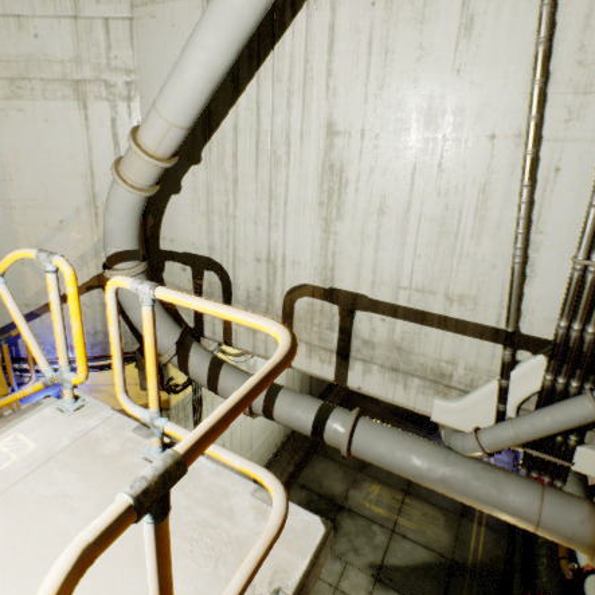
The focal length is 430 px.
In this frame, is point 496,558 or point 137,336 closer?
point 137,336

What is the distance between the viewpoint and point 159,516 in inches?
51.2

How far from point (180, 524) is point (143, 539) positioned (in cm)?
22

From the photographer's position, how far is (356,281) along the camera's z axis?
5469mm

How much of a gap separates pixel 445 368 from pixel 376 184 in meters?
2.30

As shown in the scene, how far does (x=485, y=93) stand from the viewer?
4167mm

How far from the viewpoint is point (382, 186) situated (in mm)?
4906

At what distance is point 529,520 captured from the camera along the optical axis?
4916mm

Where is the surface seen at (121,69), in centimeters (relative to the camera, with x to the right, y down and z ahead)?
(-259, -336, 577)

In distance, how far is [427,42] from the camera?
4.20m

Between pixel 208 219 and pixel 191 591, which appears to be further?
pixel 208 219

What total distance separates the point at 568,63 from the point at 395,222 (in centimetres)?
207

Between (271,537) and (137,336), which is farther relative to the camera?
(137,336)

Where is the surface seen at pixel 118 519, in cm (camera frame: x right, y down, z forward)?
(-48, 58, 116)

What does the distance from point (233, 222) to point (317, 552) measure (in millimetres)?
4338

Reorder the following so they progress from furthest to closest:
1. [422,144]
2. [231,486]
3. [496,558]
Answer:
[496,558] > [422,144] > [231,486]

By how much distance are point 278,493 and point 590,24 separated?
173 inches

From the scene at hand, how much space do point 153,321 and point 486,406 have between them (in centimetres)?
405

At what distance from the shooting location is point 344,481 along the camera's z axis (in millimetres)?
14130

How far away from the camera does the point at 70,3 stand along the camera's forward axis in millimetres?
5326

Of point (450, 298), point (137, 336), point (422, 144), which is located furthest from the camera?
point (137, 336)

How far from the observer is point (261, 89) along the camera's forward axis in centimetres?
510

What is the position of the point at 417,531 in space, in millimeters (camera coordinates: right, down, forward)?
(3142, 6258, 12826)
